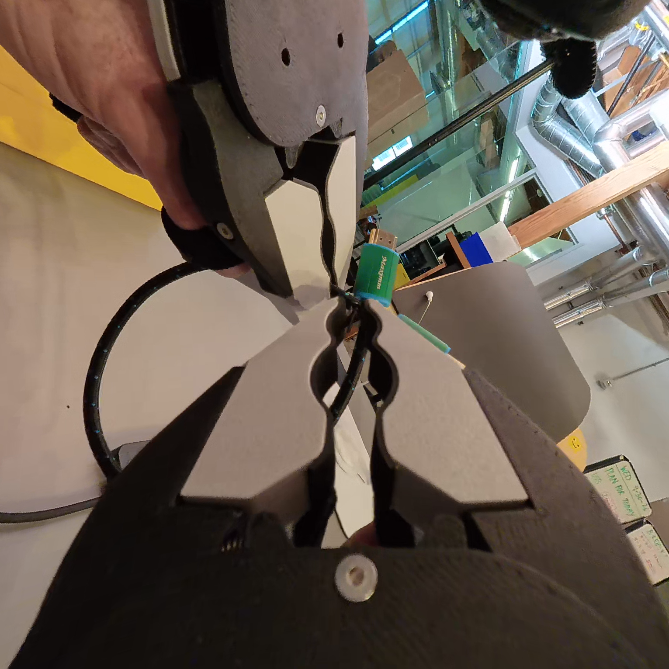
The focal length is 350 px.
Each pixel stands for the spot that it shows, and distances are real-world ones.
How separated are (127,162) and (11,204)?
19.6 cm

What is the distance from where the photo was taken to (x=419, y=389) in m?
0.09

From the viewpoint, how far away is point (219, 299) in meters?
0.44

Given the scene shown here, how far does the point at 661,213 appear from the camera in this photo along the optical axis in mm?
2454

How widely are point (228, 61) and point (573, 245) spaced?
4.49m

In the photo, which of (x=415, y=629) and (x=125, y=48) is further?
(x=125, y=48)

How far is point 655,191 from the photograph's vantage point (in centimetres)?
254.8

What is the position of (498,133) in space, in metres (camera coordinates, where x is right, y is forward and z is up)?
(2.109, 4.354, 2.543)

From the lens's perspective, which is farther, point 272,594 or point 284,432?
point 284,432

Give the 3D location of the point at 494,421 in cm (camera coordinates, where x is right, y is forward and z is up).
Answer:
(3.7, 7.7, -2.0)

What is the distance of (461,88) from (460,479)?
4.18 m

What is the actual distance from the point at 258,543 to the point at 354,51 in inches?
5.75

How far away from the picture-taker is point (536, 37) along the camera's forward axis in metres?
0.07

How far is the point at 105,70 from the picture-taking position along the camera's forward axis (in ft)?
0.30

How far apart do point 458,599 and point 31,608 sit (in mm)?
226

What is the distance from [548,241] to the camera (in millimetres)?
3841

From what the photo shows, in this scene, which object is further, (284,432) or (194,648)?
(284,432)

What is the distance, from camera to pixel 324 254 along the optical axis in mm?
161

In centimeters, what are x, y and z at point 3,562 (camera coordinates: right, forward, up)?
(-15.5, 17.6, -10.8)

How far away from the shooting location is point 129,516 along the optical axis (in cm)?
6.3

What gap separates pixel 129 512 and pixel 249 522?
2.1cm
